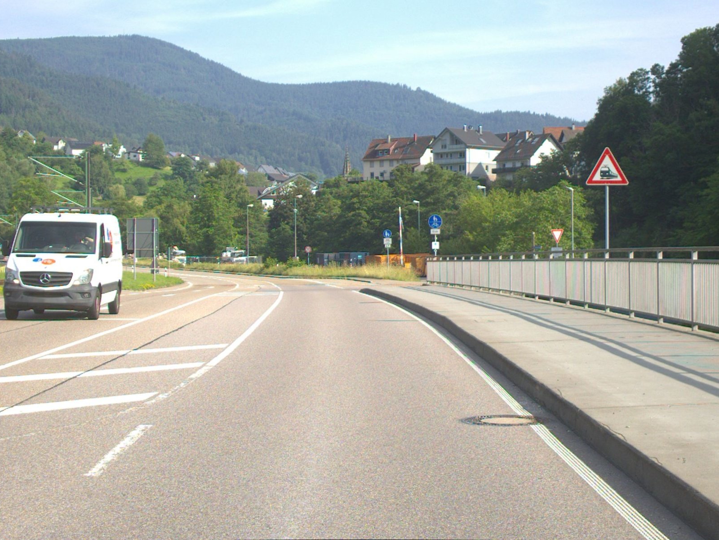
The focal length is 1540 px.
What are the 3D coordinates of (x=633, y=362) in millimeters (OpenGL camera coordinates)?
(3061, -1020, -17236)

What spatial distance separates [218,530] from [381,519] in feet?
3.23

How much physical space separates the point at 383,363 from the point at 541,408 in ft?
17.8

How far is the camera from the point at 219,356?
20948 mm

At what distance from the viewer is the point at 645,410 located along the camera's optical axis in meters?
12.6

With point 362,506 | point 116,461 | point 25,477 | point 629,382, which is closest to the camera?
point 362,506

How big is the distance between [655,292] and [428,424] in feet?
43.3

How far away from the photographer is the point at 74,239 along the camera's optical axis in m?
34.9

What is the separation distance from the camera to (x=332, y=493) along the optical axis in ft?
31.2

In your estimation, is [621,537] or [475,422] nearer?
[621,537]

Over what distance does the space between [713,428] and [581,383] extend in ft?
13.1

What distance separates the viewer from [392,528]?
328 inches

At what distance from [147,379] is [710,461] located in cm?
911

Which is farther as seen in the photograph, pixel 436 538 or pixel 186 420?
pixel 186 420

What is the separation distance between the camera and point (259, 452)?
11371mm

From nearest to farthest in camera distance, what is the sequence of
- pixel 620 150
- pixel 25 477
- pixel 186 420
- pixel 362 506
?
pixel 362 506, pixel 25 477, pixel 186 420, pixel 620 150

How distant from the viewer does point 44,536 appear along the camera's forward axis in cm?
816

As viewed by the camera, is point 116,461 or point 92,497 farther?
point 116,461

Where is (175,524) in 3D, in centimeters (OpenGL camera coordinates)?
(-102, -139, -851)

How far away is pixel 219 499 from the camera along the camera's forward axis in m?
9.37

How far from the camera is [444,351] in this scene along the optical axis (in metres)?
22.2

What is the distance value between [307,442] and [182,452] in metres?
1.10

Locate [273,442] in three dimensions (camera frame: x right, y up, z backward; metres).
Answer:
(-0.65, -1.31, -11.77)
